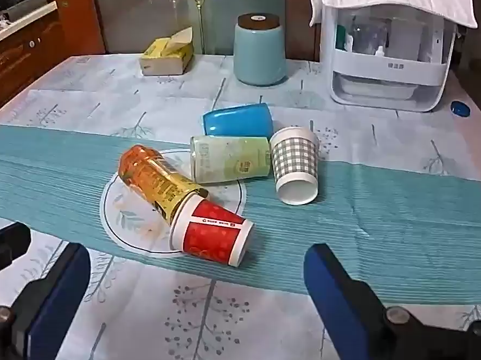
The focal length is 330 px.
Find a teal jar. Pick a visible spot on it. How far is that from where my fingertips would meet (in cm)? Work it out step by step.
Where the fingertips would meet: pixel (199, 248), depth ≈ 12.9 cm
Teal jar: pixel (260, 47), depth ≈ 62.8 cm
Forward = object depth − fingertip depth = 62.8 − 12.9 = 49.9 cm
Right of the fingertips ≈ 12.6 cm
Down from the fingertips ≈ -25.5 cm
Total distance = √(forward² + right² + down²) = √(49.9² + 12.6² + (-25.5)²) = 57.4 cm
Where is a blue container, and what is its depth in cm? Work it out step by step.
Pixel: (242, 120)
Edge pixels: (203, 117), (272, 121)
Apparent span = √((272 − 203)² + (121 − 117)²) = 69 px
Physical span ≈ 10.6 cm
Distance = focal length × physical span / apparent span = 330 × 10.6 / 69 = 50.7 cm
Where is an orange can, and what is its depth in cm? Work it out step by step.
Pixel: (142, 167)
Edge pixels: (143, 198), (172, 167)
Apparent span = √((172 − 143)² + (198 − 167)²) = 42 px
Physical span ≈ 5.3 cm
Distance = focal length × physical span / apparent span = 330 × 5.3 / 42 = 41.6 cm
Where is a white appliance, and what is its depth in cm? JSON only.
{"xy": [405, 40], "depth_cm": 50.0}
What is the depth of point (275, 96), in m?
0.646
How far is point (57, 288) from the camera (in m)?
0.090
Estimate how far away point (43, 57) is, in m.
1.771
